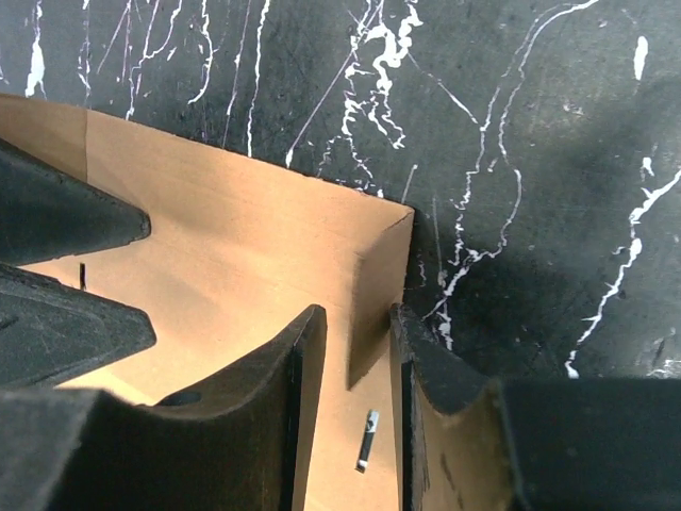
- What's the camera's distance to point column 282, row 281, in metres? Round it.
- Its depth is about 0.19 m.
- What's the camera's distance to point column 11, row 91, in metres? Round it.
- Its depth is about 0.26 m.
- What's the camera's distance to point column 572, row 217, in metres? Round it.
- Its depth is about 0.13 m.
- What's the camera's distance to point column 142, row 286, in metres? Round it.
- Its depth is about 0.23 m.
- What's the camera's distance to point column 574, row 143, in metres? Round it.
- Its depth is about 0.13 m.
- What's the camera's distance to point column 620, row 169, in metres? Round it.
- Its depth is about 0.12 m.
